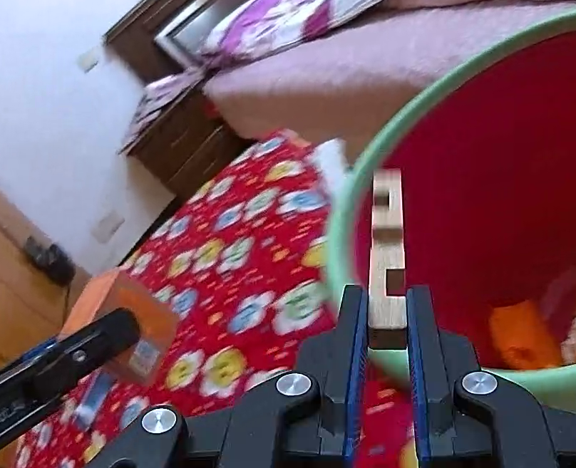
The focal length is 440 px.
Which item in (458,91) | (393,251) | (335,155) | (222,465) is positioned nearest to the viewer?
(222,465)

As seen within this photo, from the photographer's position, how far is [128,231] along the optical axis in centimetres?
221.1

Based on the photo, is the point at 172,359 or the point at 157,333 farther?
the point at 172,359

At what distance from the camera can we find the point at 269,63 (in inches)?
54.74

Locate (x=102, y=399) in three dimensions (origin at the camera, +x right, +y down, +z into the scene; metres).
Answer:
(-0.192, 0.165, 0.393)

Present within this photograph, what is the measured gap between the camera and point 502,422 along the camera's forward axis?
6.3 centimetres

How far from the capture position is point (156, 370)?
0.684 ft

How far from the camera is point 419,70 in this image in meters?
0.655

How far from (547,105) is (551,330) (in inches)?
8.12

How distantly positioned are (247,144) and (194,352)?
5.668 feet

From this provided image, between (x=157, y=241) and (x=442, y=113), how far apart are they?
400 mm

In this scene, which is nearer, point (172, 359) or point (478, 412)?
point (478, 412)

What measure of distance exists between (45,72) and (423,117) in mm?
2153

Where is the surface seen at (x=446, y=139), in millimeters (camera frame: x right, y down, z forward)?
(111, -67, 292)

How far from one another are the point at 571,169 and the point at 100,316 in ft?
1.096

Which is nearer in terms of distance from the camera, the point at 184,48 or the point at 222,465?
the point at 222,465

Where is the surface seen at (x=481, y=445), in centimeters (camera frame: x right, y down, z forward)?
(3.1, 3.7, 6.4)

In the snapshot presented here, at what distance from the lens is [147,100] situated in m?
1.933

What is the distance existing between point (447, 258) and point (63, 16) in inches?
87.49

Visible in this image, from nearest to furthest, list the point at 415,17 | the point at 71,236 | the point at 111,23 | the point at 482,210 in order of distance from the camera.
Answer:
the point at 482,210 → the point at 415,17 → the point at 111,23 → the point at 71,236

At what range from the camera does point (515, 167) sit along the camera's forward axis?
0.301 m

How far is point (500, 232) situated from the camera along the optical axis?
1.088 ft

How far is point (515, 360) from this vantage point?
32.2cm
